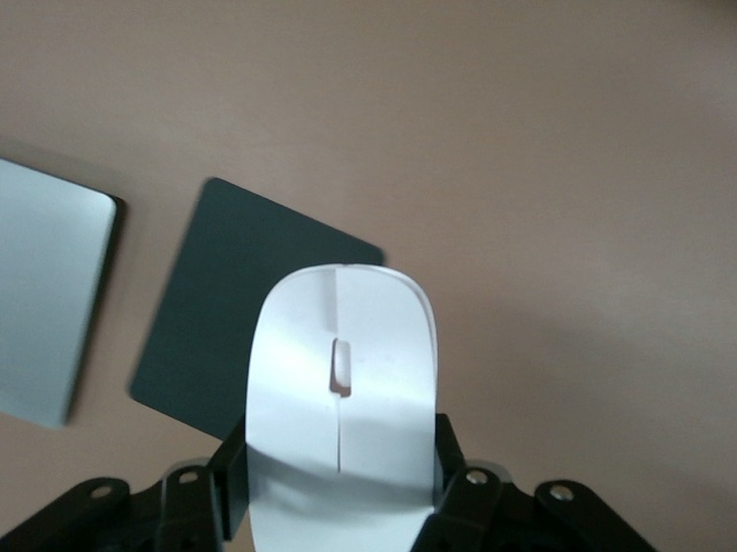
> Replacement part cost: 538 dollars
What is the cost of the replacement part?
The replacement part costs 538 dollars.
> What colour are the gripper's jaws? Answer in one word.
Black
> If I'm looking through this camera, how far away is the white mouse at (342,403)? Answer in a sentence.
From where the picture was taken, the white mouse at (342,403) is about 13.4 centimeters away.
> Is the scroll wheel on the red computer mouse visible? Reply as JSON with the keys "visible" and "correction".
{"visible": true, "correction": "The computer mouse is white, not red."}
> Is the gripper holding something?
Yes, the gripper has an object between its jaws.
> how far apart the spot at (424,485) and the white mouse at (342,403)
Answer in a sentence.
The distance of the spot at (424,485) from the white mouse at (342,403) is about 3.6 centimeters.
